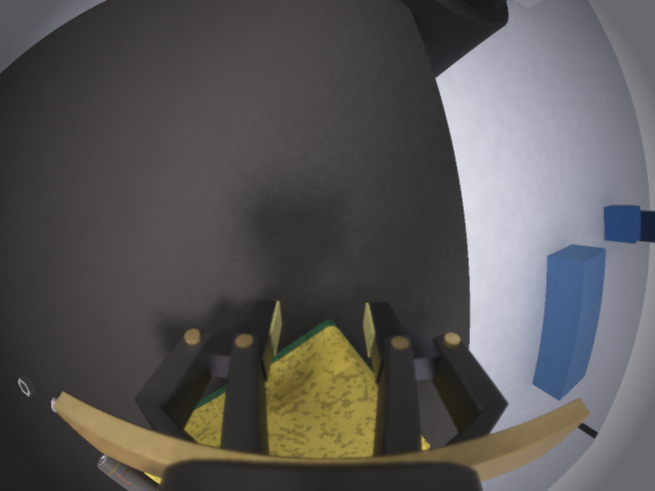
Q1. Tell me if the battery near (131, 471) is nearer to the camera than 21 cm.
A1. yes

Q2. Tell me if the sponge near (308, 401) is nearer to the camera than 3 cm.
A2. no

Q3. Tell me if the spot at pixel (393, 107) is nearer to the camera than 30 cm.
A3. yes

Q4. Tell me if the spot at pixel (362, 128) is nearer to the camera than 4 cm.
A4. no

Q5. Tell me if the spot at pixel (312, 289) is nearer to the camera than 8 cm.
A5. no

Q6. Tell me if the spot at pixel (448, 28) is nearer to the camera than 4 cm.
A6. no

